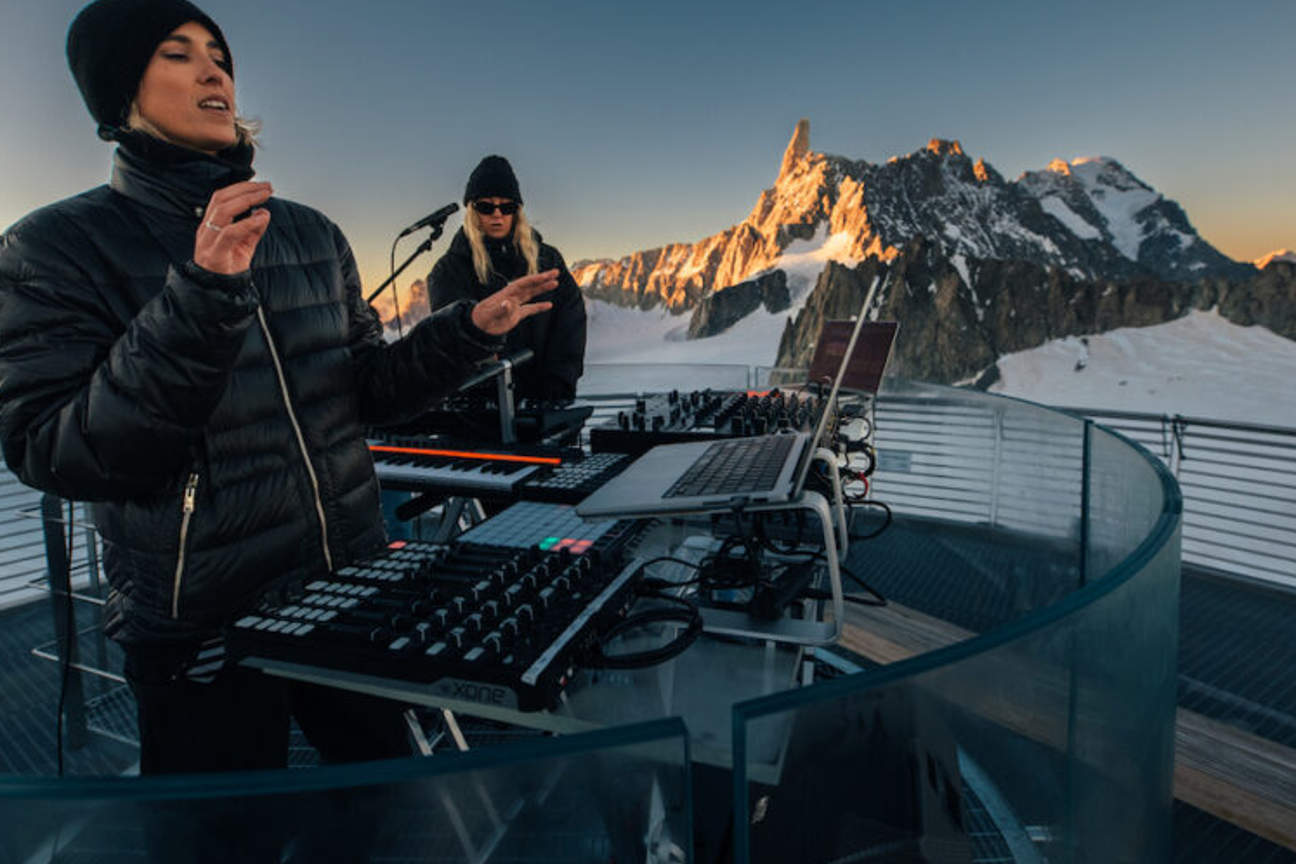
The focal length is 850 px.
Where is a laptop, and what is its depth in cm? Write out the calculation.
Location: (722, 467)
Edge pixels: (583, 516), (837, 410)
Size in the image = √((837 − 583)² + (516 − 410)²) = 275 px
True size ≈ 37.0 cm
Distance = focal length × true size / size in the image = 850 × 37.0 / 275 = 114.4 cm
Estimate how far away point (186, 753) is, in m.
1.00
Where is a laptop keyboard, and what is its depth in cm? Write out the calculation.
Location: (734, 467)
Edge pixels: (663, 493), (792, 446)
Size in the image = √((792 − 663)² + (493 − 446)²) = 137 px
True size ≈ 18.6 cm
Distance = focal length × true size / size in the image = 850 × 18.6 / 137 = 115.4 cm
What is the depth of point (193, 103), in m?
1.10
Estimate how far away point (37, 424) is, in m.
0.93
